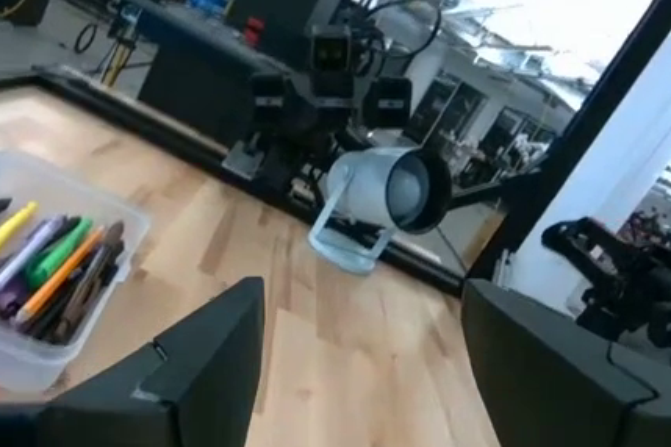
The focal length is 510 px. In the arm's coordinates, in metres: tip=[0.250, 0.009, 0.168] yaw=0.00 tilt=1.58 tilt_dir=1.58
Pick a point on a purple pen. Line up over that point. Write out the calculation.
Purple pen: pixel (41, 236)
Spot straight below the gripper: below the picture
Gap right in the picture ≈ -0.141 m
Gap up in the picture ≈ 0.225 m
Picture right, in the arm's axes = (cos(yaw), sin(yaw)) = (cos(0.00), sin(0.00)) = (1.000, 0.000)
Picture up, in the arm's axes = (-sin(yaw), cos(yaw)) = (0.000, 1.000)
Move = gap right × picture right + gap up × picture up = -0.141 × (1.000, 0.000) + 0.225 × (0.000, 1.000) = (-0.141, 0.225) m
Goal = tip + move = (0.250, 0.009) + (-0.141, 0.225) = (0.109, 0.234) m
Distance to move = √((-0.141)² + 0.225²) = 0.266 m
Lined up already (within 0.02 m)? 0.266 ≥ 0.02, so no
